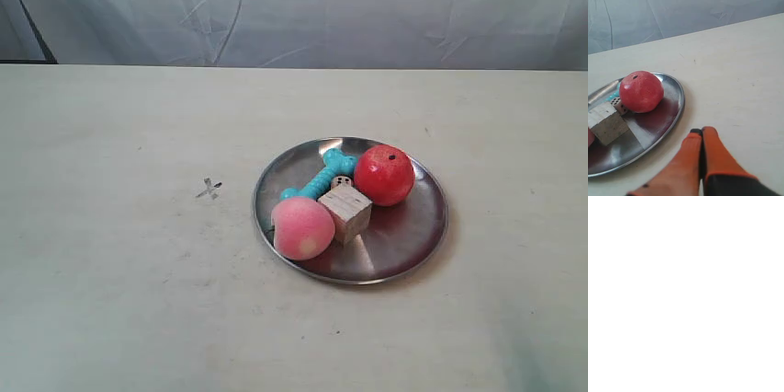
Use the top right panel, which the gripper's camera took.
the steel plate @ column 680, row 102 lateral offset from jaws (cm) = left by 4.2
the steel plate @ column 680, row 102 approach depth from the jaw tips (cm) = 26.8
